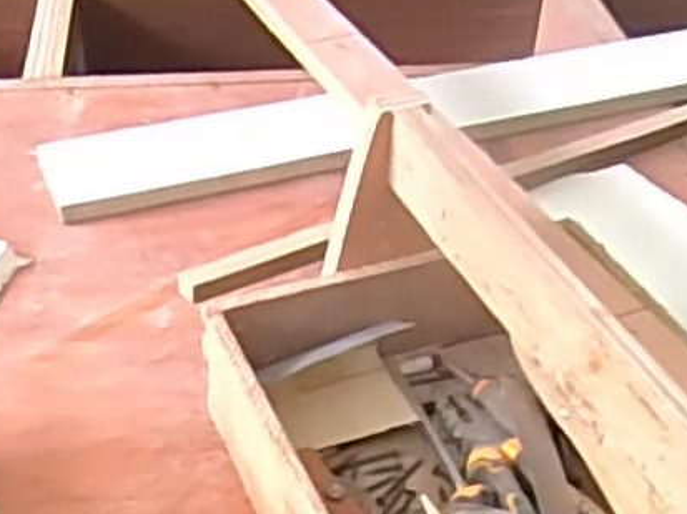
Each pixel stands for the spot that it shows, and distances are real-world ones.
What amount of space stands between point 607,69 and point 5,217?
56.4 cm

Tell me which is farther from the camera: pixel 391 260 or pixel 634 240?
pixel 634 240

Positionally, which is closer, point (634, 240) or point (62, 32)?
point (634, 240)

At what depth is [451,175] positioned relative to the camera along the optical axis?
1.913 ft

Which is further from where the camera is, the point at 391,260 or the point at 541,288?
the point at 391,260

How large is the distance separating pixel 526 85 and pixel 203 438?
0.487 m

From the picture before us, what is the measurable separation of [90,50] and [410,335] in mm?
673

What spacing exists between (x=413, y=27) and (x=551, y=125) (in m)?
0.458

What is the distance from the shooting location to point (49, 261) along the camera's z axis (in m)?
0.825

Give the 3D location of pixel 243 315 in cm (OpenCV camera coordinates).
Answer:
(-6.2, 3.6, 66.2)

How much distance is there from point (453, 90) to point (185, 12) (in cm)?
43.8

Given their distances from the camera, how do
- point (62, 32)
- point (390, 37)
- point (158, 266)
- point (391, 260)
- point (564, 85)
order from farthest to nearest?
point (390, 37)
point (62, 32)
point (564, 85)
point (158, 266)
point (391, 260)

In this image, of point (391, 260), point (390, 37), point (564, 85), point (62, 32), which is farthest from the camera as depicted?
point (390, 37)

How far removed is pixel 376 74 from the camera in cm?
84.8

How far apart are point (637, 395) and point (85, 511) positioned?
0.349 m

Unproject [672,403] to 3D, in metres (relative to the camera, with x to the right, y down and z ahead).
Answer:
(0.137, 0.061, 0.449)

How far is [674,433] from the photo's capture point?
0.444 metres

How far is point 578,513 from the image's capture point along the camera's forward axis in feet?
1.982

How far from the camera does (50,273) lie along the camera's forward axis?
81.5 centimetres

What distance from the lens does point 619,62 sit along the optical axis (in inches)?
41.00

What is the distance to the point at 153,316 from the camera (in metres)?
0.779

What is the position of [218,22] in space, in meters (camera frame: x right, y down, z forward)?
(-0.151, -0.282, 1.311)

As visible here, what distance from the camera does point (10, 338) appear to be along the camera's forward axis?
752 millimetres
